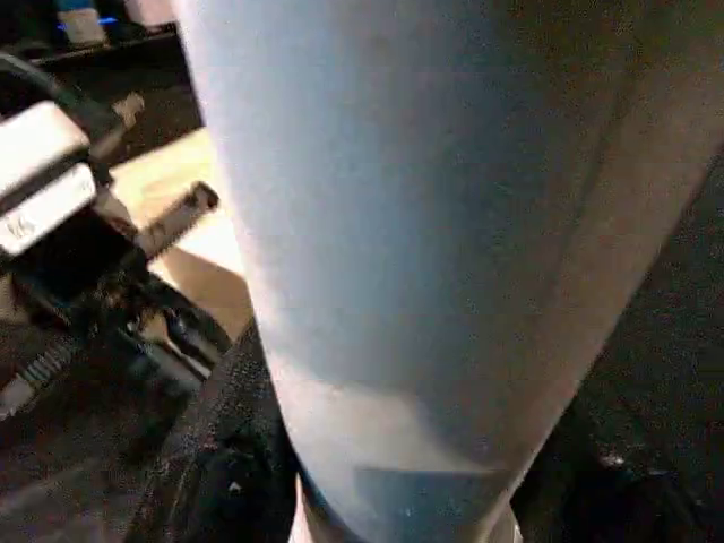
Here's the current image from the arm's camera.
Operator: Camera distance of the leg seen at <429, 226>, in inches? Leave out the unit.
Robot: 1.6
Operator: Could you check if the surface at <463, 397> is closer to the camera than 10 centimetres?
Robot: yes
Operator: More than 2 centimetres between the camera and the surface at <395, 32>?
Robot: yes
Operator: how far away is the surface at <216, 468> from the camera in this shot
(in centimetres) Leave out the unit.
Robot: 6.6
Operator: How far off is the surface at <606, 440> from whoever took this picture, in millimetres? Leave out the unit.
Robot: 71
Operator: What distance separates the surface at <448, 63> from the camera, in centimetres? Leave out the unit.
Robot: 3.3
